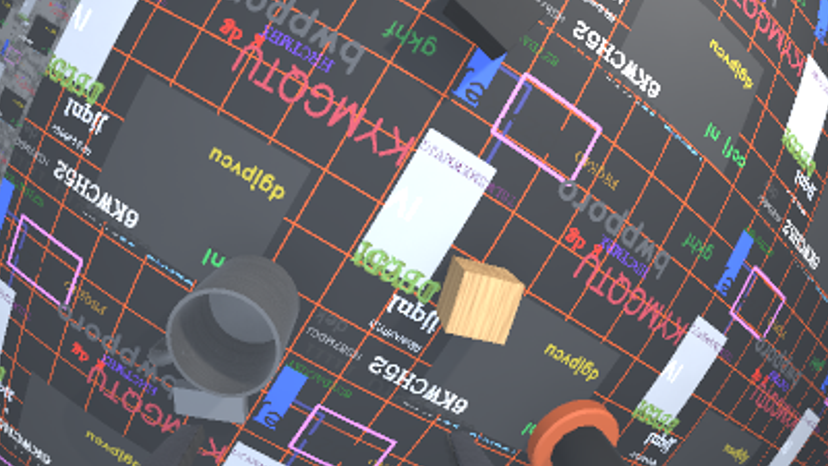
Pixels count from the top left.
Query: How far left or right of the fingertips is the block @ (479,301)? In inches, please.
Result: Looks like 3.9 in to the right.
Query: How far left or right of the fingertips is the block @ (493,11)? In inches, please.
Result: Looks like 4.2 in to the right.
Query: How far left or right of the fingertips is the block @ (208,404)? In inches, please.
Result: Looks like 4.5 in to the left.
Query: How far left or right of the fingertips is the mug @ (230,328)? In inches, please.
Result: Looks like 3.5 in to the left.
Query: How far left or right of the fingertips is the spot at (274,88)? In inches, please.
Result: Looks like 1.9 in to the left.
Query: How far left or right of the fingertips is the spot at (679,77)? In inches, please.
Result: Looks like 11.7 in to the right.
